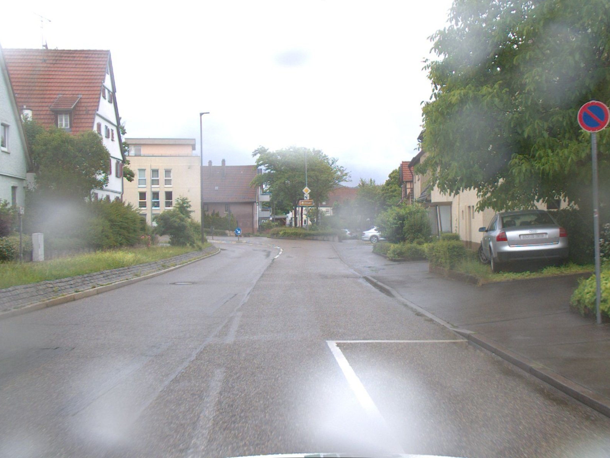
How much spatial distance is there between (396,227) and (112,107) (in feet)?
82.1

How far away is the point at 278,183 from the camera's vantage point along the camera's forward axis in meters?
64.3

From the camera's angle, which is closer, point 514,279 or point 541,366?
point 541,366

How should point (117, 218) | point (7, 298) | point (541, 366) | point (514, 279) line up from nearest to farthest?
point (541, 366) → point (7, 298) → point (514, 279) → point (117, 218)

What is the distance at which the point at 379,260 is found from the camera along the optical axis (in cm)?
2661

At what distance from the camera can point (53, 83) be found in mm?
41217

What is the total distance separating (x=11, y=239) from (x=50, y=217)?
617 centimetres

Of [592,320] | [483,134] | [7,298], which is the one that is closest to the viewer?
[592,320]

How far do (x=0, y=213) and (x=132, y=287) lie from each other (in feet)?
29.9

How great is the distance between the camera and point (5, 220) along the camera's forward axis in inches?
853

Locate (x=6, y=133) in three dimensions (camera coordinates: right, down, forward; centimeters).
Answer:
(-1262, -386, 2638)

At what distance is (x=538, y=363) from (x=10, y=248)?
18.9 metres

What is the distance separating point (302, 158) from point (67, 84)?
28326 millimetres

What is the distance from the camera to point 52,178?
90.8 ft

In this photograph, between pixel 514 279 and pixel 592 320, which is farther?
pixel 514 279

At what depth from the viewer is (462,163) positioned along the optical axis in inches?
681

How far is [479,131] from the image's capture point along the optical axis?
48.8ft

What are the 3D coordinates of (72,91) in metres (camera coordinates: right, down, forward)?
(-15.28, -8.64, 40.85)

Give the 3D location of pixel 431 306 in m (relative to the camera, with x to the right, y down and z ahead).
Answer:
(2.44, 1.42, 11.78)

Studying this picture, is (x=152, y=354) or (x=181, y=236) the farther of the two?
(x=181, y=236)

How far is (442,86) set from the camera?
62.5 feet

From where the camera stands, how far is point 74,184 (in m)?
28.2

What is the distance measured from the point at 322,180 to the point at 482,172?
43.5 metres
